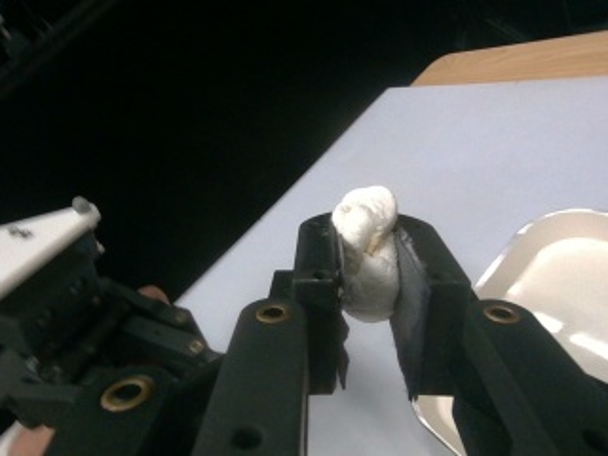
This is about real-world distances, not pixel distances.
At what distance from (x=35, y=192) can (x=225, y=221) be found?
0.40 meters

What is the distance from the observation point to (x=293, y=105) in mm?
1031

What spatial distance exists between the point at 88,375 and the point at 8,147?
2.802ft

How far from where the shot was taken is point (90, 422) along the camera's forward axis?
52 mm

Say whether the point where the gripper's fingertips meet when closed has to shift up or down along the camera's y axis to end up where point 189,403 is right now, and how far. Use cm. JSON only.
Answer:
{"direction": "down", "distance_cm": 1.7}

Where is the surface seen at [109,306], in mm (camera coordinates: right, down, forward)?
(-96, 39, 207)

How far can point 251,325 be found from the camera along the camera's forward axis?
68 mm

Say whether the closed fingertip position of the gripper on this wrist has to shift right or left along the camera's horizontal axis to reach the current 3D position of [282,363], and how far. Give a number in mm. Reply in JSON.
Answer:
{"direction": "left", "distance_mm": 17}

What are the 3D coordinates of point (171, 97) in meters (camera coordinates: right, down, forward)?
(-0.289, -0.286, 0.917)

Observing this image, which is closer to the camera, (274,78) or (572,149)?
(572,149)

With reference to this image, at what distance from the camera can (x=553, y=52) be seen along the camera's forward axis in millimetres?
404

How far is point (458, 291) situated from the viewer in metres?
0.07

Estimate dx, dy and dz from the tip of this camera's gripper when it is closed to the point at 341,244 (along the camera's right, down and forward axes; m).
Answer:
(-0.005, -0.005, -0.016)

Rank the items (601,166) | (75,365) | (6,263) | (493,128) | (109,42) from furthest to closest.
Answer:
(109,42), (493,128), (601,166), (75,365), (6,263)

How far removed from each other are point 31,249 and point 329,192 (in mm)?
323

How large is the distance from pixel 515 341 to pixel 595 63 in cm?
40.3

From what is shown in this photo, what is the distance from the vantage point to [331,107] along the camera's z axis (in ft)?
3.53

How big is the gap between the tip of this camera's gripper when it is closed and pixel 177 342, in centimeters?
12.0

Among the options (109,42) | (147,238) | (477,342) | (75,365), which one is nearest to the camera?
(477,342)

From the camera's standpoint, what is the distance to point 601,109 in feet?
0.94

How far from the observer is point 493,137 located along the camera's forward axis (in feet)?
1.13

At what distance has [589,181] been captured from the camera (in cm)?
25.4

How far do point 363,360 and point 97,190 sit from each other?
32.12 inches

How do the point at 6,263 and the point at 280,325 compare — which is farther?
the point at 6,263

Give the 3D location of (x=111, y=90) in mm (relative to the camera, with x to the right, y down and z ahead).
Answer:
(-402, -288, 876)

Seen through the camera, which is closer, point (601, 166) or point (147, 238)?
point (601, 166)

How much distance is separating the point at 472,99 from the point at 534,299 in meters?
0.25
